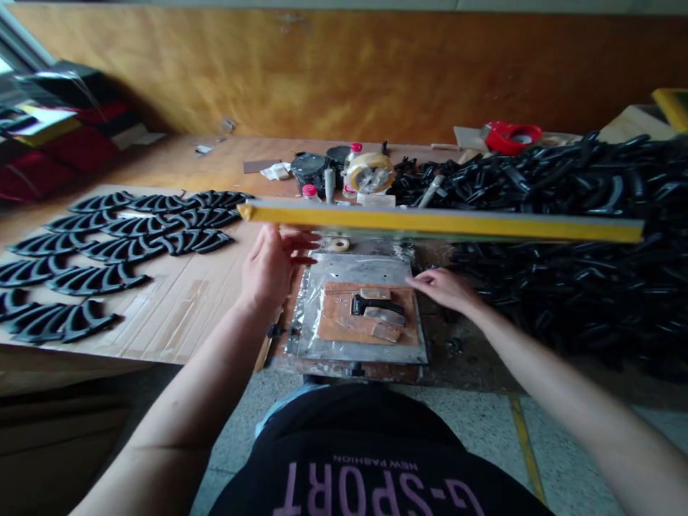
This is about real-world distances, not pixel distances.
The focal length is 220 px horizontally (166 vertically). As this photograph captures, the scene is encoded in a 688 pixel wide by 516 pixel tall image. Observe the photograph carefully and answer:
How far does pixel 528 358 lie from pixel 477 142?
88.8 cm

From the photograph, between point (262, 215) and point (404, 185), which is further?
point (404, 185)

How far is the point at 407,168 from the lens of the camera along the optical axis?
3.121 ft

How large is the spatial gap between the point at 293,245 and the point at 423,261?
46.1cm

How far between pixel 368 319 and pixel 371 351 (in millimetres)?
76

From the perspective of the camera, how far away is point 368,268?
0.545 m

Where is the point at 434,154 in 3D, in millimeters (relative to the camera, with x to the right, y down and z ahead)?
(409, -625, 1029)

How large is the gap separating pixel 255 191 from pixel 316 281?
57.3 centimetres

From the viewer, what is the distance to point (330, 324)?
0.453 metres

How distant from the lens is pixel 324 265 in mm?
543

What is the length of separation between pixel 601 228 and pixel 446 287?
0.874ft

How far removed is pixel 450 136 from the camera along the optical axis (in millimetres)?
1060

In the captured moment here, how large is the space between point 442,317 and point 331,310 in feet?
0.922

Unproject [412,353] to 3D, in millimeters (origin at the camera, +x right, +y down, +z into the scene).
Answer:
(130, 242, 433)

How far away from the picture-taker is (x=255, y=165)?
3.155 feet

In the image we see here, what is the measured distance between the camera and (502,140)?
721 millimetres

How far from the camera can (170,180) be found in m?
0.887

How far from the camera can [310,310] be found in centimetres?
47.5

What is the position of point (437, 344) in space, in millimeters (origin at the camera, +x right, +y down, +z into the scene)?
(205, 253, 502)
